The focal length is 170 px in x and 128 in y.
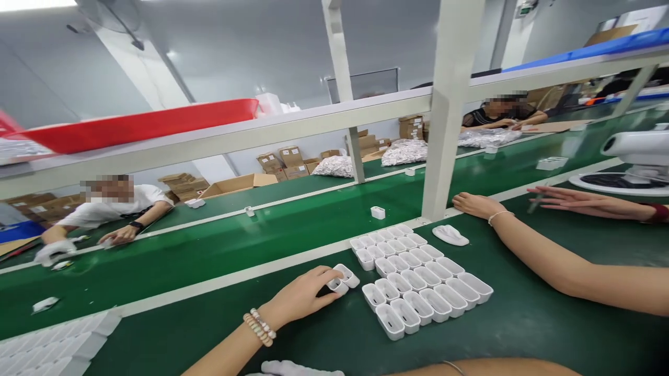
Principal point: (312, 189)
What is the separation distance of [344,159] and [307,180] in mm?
311

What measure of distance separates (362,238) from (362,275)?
10.9cm

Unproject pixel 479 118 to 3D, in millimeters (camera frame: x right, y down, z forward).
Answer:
(1526, -858, 1525)

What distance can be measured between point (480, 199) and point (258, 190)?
3.625 feet

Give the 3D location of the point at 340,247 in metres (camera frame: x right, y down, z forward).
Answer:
(0.078, 0.217, 0.472)

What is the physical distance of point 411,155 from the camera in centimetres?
103.2

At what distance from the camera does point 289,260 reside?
451 mm

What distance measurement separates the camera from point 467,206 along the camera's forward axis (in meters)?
0.500

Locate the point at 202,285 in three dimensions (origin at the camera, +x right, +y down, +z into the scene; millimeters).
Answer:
(-285, 329, 427)

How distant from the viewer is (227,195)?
1.185 metres

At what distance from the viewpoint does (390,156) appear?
109.6 cm

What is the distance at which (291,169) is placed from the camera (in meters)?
3.250

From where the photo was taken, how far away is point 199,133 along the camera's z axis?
0.281 metres

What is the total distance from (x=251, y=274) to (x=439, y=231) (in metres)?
0.511

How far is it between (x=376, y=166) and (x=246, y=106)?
98.1 centimetres

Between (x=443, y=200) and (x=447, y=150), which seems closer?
(x=447, y=150)

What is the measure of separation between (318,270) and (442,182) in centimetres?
39.8

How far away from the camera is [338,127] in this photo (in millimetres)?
347

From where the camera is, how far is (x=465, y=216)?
1.621 ft
